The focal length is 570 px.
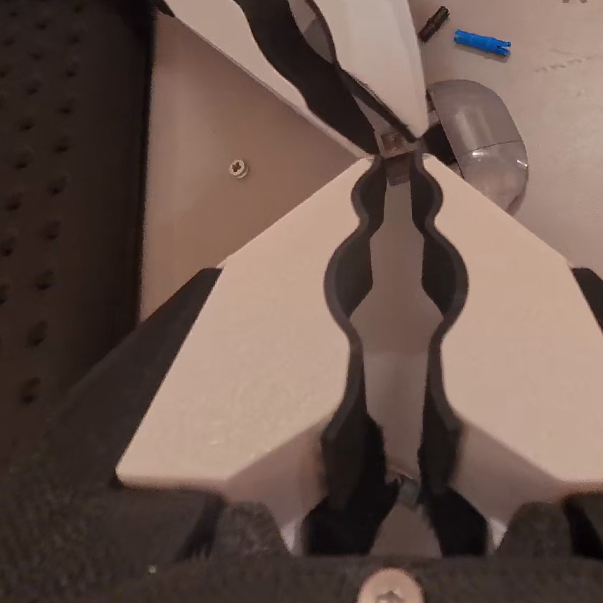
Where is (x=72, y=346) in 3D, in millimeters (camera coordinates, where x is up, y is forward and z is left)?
(-14, 232, 80)

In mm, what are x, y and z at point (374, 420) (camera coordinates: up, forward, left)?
(-37, 189, -26)

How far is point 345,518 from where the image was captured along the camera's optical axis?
7.31 inches

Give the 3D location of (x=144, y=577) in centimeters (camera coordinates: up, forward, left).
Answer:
(-2.4, 5.9, 1.3)

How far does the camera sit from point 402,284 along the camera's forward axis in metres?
0.197

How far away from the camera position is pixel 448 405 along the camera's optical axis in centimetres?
7.3

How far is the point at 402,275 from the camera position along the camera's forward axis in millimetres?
198

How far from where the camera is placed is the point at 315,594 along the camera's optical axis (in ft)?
0.181

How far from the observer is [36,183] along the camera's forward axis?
0.267m

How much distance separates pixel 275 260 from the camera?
9.8 cm

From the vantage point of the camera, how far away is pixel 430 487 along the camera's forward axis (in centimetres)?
17.4

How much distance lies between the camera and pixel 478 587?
0.053m
